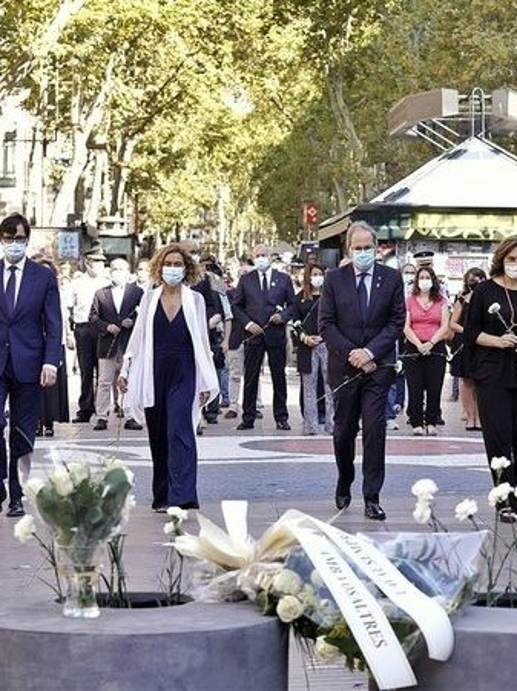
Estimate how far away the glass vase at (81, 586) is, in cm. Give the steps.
Opposite edges: (78, 547), (79, 618)
Actual size ≈ 20.5 cm
Size in the image = √((79 − 78)² + (618 − 547)²) = 71 px
Focal length ≈ 2250 px
Depth = focal length × actual size ÷ size in the image = 2250 × 20.5 ÷ 71 = 649.6 cm
